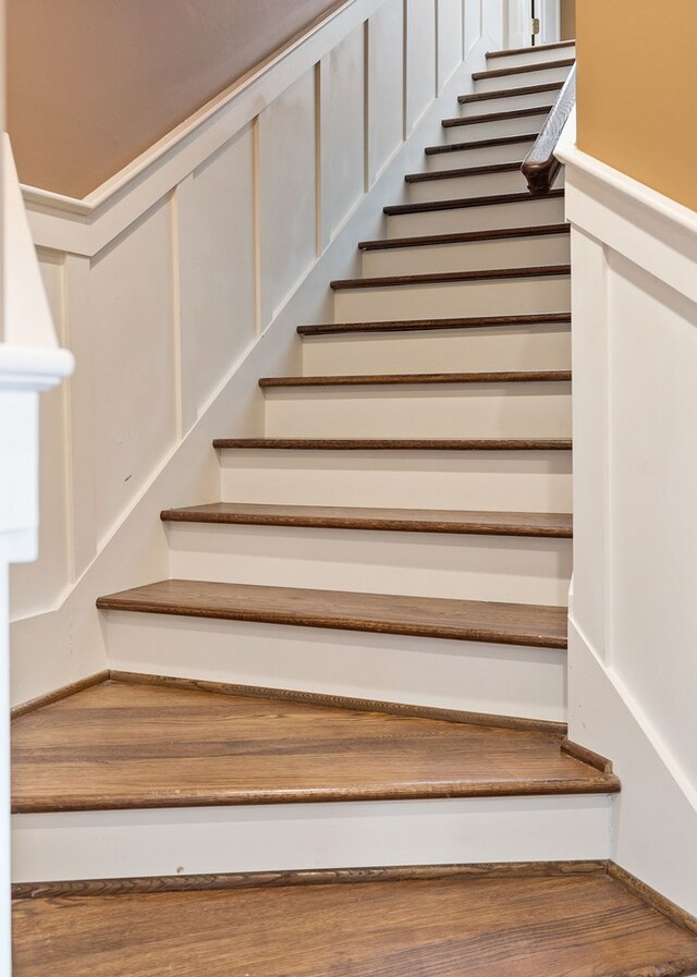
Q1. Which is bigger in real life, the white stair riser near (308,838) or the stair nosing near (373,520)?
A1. It'd be the white stair riser.

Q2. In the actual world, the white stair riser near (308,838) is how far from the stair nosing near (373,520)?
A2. About 0.86 m, straight-line.

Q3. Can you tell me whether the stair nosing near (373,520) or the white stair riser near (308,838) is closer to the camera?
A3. That's the white stair riser.

